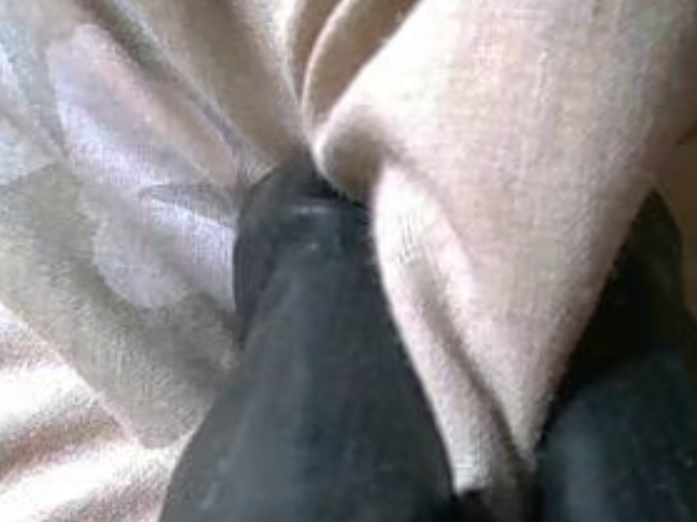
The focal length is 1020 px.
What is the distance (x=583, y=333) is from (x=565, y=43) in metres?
0.02

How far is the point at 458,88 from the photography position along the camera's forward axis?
6.0 centimetres

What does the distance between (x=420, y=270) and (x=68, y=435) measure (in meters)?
0.05

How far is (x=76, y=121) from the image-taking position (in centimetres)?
9.6

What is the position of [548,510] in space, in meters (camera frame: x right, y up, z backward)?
(0.011, -0.014, -0.056)

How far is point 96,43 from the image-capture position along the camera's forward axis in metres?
0.10

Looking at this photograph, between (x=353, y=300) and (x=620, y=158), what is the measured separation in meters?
0.02

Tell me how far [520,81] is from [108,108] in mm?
50

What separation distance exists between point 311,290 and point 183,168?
3.9cm

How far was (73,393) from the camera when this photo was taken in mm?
93

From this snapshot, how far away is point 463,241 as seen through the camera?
6.0 centimetres

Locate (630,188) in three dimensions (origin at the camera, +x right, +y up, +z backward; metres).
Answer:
(0.016, 0.004, -0.057)

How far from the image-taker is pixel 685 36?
0.06 meters

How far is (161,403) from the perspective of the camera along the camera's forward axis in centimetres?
9.1

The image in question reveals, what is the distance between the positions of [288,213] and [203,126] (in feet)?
0.10

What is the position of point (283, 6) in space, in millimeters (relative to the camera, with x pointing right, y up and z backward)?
(-5, 19, -76)

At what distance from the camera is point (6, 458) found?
0.09 m

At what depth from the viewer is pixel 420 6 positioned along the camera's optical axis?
0.06 meters
